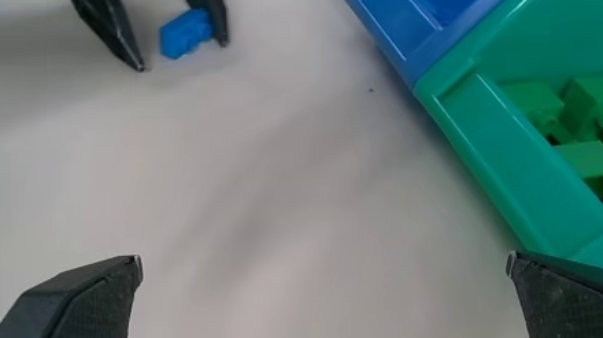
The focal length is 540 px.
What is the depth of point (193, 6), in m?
0.301
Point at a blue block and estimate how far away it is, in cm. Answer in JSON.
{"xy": [187, 30], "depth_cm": 28.2}
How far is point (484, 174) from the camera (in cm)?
21.0
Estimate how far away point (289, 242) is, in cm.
21.4
